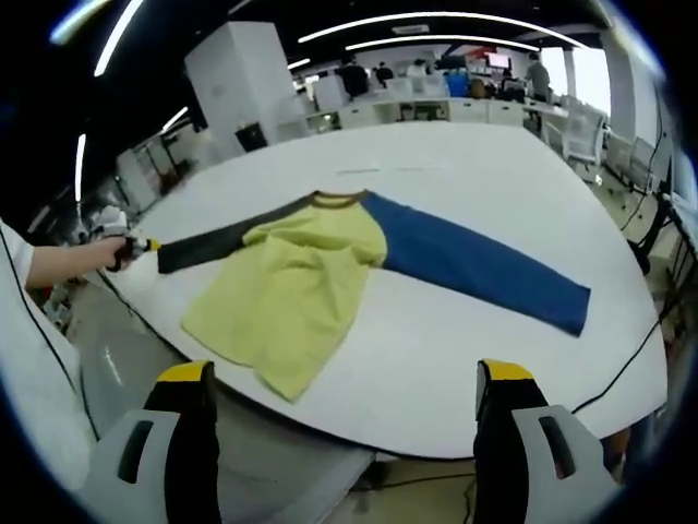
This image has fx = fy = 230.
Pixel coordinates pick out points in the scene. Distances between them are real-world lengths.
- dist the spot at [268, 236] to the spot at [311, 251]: 4 in
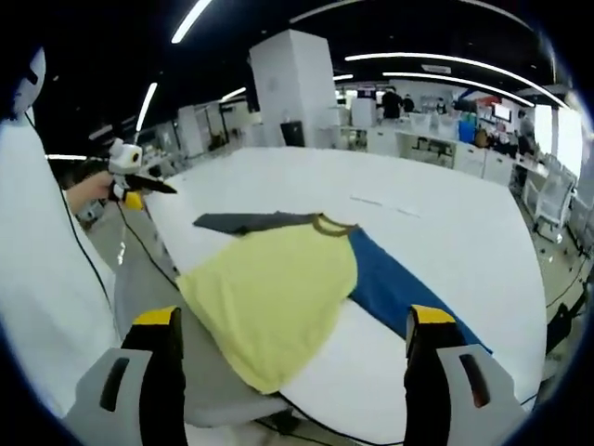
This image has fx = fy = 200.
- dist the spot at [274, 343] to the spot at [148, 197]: 57 in
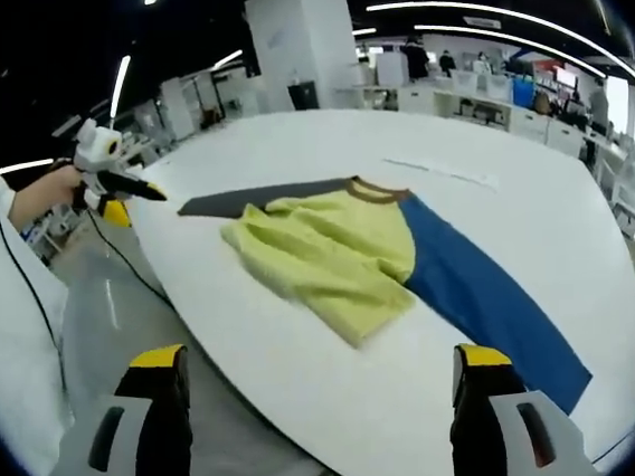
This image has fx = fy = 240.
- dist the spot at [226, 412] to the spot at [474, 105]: 182 in
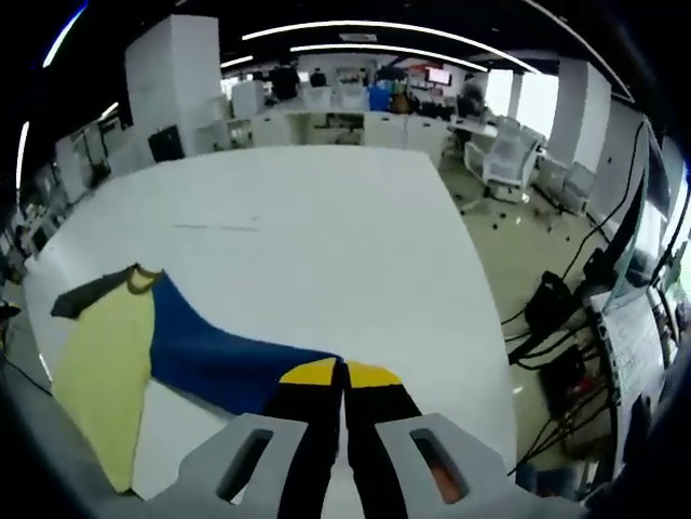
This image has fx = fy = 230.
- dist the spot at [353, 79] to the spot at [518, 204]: 204 in
